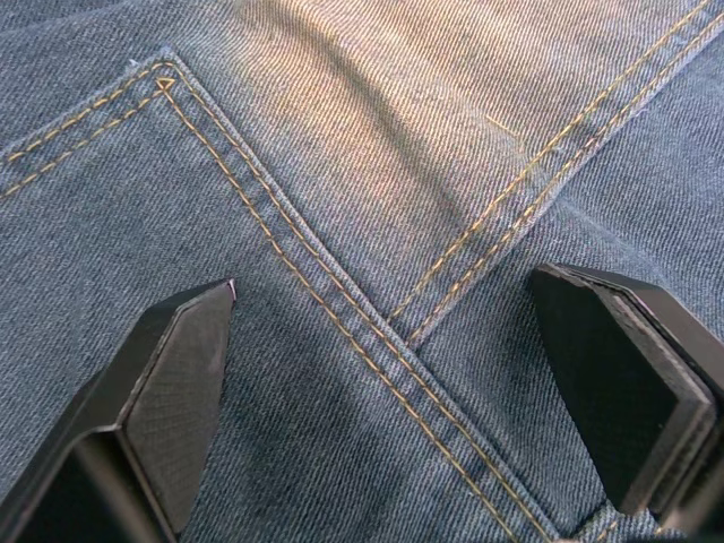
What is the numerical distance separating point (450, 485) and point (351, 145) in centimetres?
8.1

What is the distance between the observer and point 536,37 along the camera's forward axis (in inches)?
4.77

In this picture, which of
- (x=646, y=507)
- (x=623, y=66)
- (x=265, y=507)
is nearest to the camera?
(x=646, y=507)

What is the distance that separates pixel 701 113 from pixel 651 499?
10.4 centimetres

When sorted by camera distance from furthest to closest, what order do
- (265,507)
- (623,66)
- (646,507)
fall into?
1. (623,66)
2. (265,507)
3. (646,507)

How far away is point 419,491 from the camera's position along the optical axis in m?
0.088

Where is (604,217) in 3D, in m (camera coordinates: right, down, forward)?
(0.061, -0.012, 0.108)

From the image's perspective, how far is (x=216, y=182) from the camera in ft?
0.353

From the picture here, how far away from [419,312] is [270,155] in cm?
5.3

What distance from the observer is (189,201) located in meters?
0.107

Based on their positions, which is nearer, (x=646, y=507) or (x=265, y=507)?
(x=646, y=507)

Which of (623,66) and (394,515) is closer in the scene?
(394,515)

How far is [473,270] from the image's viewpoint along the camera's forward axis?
0.100m

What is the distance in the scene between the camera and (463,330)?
0.099 m

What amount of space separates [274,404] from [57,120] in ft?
0.290

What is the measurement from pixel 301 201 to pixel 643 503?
0.087m

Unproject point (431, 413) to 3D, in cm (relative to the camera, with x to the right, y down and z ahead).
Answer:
(1.5, 3.1, 9.2)

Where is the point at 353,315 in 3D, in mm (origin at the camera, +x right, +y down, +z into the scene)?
(-1, 11, 98)

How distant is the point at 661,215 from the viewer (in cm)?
10.8

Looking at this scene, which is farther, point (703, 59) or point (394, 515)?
point (703, 59)

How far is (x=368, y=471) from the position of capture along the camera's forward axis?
90mm

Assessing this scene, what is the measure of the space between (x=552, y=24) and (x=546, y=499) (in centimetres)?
12.2

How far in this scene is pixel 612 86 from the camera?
117 mm
